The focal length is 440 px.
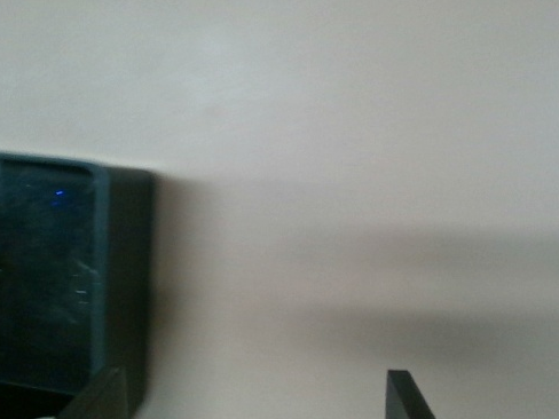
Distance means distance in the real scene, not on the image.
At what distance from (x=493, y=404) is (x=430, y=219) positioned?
0.546 feet

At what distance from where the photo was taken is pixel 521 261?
13.57 inches

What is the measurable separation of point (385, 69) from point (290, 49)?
7.6 centimetres

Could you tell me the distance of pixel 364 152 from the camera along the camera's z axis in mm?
354

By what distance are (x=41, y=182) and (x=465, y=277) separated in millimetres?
365

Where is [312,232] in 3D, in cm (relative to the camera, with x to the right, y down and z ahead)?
(2.7, 2.0, 36.8)

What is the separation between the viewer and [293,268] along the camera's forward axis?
37.4 centimetres

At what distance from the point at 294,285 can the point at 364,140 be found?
0.438ft

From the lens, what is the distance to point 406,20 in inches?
13.33

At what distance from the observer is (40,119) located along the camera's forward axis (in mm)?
394

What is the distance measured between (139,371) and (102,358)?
0.290ft

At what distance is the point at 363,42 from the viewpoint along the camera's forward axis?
1.132 ft

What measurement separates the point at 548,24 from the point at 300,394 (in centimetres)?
35.6

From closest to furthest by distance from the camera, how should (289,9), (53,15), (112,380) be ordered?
(112,380), (289,9), (53,15)

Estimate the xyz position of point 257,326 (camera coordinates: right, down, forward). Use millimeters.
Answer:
(-19, 102, 385)

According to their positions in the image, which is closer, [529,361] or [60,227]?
[529,361]

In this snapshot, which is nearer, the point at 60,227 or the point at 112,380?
the point at 112,380

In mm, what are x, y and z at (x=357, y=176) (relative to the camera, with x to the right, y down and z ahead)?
(63, -26, 357)

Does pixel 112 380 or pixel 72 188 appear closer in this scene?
pixel 112 380

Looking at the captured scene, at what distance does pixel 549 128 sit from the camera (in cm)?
33.1

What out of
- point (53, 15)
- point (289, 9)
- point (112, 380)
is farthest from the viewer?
point (53, 15)

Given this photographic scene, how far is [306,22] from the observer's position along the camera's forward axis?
1.149 feet

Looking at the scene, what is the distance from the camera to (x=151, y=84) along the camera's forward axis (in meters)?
0.38
